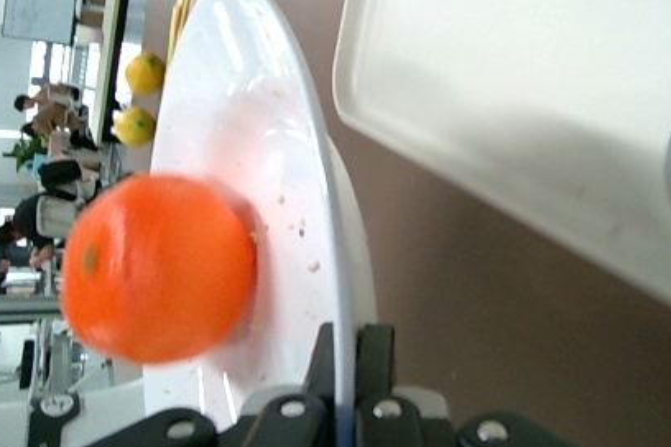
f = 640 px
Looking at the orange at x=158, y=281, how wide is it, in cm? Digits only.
7.1
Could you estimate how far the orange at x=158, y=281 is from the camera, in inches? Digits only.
9.0
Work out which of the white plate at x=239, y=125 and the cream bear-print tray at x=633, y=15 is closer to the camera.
cream bear-print tray
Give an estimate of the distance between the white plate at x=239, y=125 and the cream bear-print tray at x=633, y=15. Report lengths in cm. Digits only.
14.9
